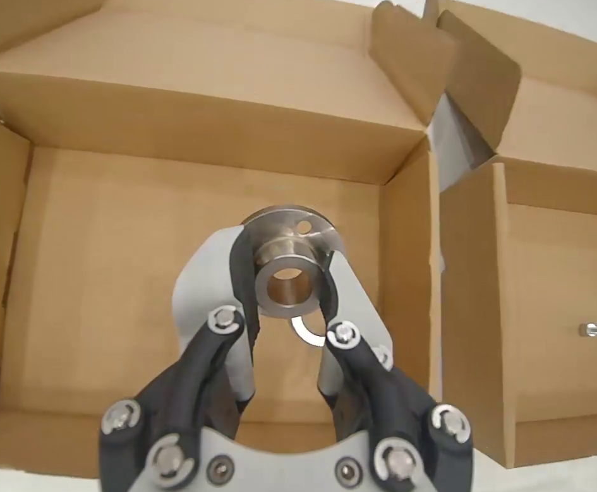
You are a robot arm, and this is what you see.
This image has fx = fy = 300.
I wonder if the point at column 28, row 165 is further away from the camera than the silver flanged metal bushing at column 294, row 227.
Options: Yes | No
Yes
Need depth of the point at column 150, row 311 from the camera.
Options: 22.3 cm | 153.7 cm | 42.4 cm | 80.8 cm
22.3 cm
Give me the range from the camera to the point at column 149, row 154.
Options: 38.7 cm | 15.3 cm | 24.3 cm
24.3 cm
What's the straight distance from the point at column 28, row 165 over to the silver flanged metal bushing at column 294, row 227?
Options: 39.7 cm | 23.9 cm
23.9 cm
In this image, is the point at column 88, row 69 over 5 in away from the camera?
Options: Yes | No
Yes
